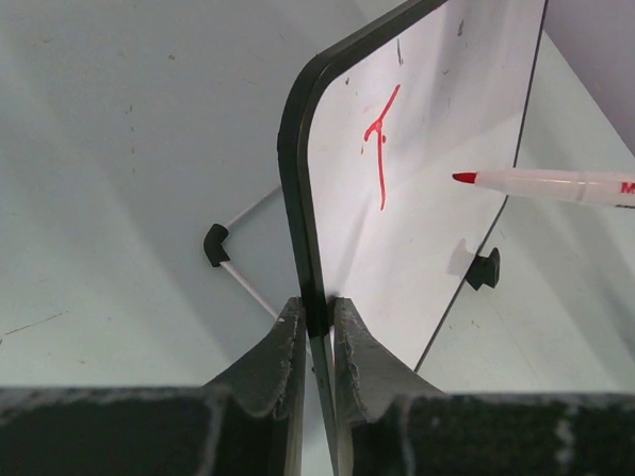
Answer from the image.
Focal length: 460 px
**Question:** What is the remaining forward travel for the fingers to reach the whiteboard at column 427, row 134?
**Answer:** 7.4 cm

**Question:** Measure how far the white marker at column 619, row 192 is from the gripper's fingertips.
**Answer:** 9.1 cm

**Question:** which way to nudge the arm for the whiteboard at column 427, row 134, left or right
**Answer:** right

